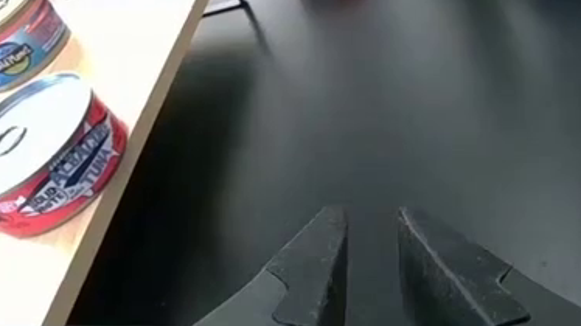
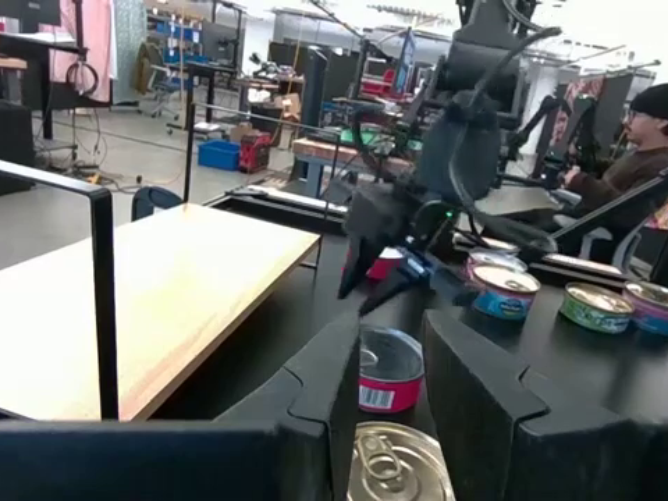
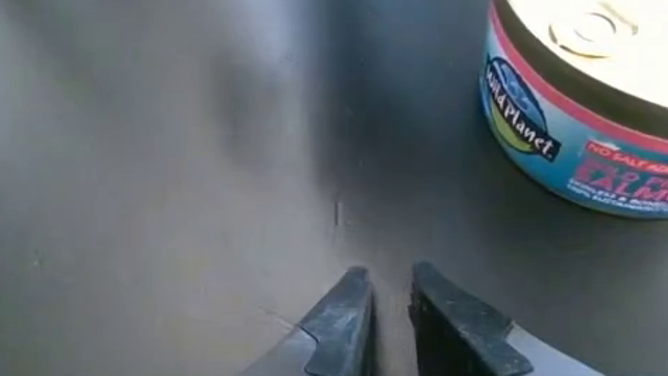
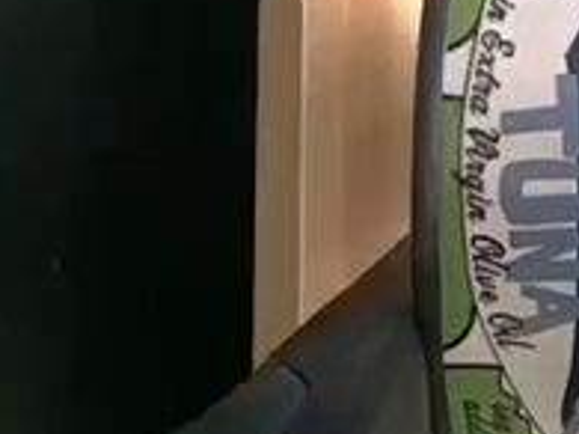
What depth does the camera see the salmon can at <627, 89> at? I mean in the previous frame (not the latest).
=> 7.1 cm
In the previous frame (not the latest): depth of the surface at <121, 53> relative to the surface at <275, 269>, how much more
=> 3.7 cm
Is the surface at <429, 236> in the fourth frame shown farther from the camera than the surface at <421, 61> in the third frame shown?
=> no
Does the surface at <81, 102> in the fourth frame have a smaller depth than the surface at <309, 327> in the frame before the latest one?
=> no
